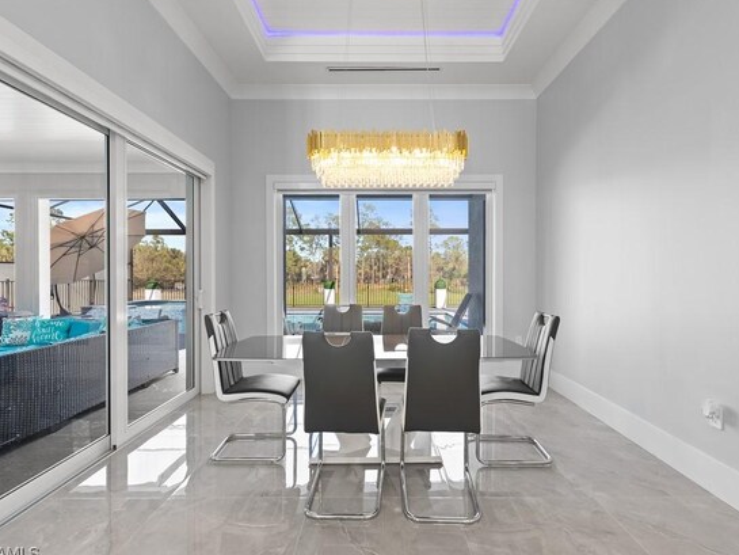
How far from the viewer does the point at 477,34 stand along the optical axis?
4351mm

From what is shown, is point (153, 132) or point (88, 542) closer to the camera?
point (88, 542)

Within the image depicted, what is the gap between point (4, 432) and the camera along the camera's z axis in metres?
2.32

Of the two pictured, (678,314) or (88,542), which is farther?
(678,314)

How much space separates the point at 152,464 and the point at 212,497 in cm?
65

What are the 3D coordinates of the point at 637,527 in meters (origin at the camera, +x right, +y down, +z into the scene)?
(1.25, 1.16, 2.07)

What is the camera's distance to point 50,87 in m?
2.38

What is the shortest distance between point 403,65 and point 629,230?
268 cm

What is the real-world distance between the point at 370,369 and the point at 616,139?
264cm

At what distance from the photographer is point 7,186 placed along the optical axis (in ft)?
7.44

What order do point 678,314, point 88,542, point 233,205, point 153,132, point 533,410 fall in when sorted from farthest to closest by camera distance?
1. point 233,205
2. point 533,410
3. point 153,132
4. point 678,314
5. point 88,542

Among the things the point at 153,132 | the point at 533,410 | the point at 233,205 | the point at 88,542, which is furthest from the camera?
the point at 233,205

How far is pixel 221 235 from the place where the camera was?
15.6 ft

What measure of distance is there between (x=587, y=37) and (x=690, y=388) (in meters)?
2.92

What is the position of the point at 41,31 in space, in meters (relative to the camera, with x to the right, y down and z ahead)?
(-1.57, -1.17, 2.21)

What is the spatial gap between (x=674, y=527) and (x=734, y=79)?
2.23 metres

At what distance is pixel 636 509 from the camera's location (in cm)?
223

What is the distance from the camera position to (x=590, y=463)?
279 centimetres

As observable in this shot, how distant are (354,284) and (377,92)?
213 cm

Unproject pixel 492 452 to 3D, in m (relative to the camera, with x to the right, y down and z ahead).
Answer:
(0.82, 1.16, 2.97)

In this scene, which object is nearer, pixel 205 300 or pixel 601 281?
pixel 601 281

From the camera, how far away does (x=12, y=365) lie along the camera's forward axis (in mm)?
2340

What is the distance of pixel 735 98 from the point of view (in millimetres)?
2262
